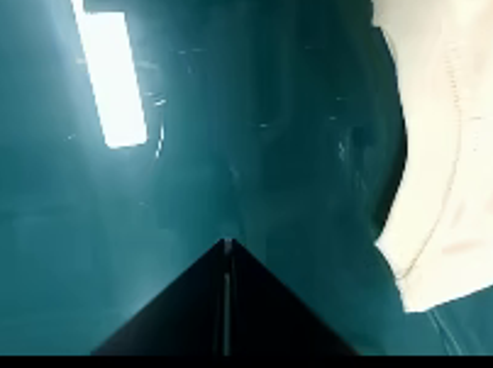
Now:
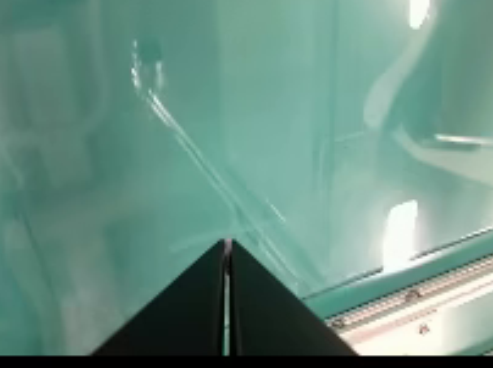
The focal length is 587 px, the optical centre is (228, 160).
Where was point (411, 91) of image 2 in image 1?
out of view
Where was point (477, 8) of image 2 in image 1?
out of view
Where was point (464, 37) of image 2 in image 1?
out of view
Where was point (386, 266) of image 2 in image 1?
out of view
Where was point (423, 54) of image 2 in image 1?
out of view
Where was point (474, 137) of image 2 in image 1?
out of view
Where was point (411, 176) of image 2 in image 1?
out of view
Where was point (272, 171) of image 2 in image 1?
out of view
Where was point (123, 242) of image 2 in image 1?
out of view
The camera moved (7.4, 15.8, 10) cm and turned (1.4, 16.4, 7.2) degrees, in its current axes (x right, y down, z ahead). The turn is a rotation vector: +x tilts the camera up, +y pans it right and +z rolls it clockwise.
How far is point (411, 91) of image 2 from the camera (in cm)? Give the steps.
Match in image 1: out of view, so can't triangulate
Depth by eye ~ 37.6 cm
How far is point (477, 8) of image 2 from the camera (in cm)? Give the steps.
Match in image 1: out of view, so can't triangulate
Depth by eye ~ 36.7 cm
